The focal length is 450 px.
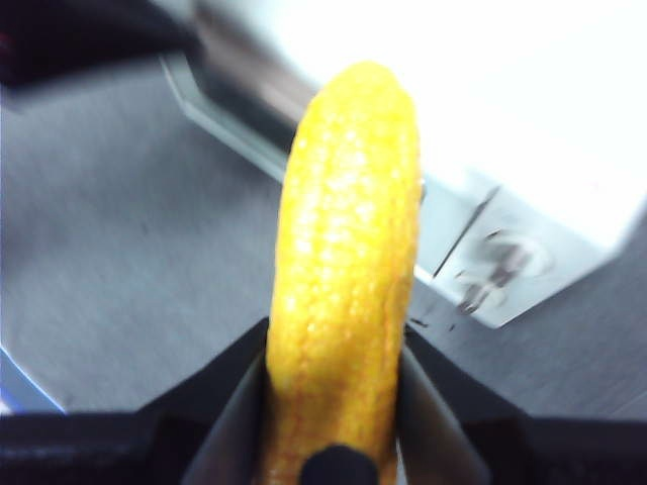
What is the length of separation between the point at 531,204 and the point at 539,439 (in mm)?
193

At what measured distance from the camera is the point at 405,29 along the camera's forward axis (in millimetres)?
265

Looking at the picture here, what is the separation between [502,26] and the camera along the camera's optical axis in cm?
26.6

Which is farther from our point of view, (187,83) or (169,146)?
(169,146)

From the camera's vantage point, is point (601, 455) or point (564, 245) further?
point (564, 245)

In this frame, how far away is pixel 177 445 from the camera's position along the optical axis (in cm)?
6.3

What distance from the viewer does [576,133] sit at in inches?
9.44

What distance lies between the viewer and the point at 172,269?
424 millimetres

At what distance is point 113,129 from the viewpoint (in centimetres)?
48.2

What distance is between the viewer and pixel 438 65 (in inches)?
10.08

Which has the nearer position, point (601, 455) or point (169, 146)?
point (601, 455)

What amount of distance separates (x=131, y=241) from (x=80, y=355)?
0.109 meters

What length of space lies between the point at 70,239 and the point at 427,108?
360mm

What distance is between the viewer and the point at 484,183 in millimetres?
239

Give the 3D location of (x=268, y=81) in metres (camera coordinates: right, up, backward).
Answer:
(-0.037, 0.094, -0.268)

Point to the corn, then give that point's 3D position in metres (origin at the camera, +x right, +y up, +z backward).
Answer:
(344, 263), at (0.003, -0.004, -0.091)

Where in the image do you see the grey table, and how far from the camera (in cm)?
[122, 244], 43.3 cm

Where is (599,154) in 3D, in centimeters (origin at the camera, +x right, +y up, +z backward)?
(13.8, 4.5, -23.5)

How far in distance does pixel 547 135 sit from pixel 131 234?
0.365m

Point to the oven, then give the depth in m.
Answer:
[505, 121], 0.242 m
